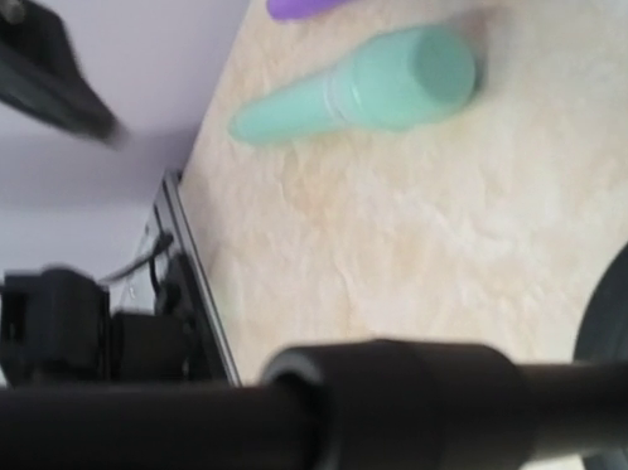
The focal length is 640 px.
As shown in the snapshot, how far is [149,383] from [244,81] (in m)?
0.247

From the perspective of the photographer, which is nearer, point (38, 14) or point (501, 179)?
point (38, 14)

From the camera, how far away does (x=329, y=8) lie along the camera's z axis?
1.198ft

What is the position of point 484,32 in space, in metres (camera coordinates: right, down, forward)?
(0.076, -0.089, 0.273)

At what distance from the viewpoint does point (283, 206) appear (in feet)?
1.362

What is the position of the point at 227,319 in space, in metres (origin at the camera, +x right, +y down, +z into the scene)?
(-0.063, 0.062, 0.464)

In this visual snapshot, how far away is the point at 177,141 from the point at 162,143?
15 mm

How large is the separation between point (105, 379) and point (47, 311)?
0.064 meters

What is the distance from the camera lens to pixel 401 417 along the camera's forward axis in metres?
0.067

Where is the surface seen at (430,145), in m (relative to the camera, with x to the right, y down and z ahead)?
(0.054, -0.041, 0.294)

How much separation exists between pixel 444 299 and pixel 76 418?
231 mm

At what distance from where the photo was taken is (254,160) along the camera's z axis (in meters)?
0.467

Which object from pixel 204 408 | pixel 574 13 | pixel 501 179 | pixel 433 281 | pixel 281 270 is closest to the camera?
pixel 204 408

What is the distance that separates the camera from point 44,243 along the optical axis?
0.662 meters

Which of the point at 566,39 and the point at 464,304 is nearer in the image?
the point at 566,39

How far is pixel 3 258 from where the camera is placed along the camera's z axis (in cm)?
65.6

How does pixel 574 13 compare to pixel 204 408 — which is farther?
pixel 574 13

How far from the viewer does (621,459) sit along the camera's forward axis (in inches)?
6.63

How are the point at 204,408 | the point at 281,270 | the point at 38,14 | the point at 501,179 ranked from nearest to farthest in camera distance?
the point at 204,408, the point at 38,14, the point at 501,179, the point at 281,270

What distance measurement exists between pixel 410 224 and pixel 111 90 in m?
0.388

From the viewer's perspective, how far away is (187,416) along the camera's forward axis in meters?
0.060

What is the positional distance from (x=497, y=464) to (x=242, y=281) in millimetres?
384

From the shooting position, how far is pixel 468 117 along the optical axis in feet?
0.902
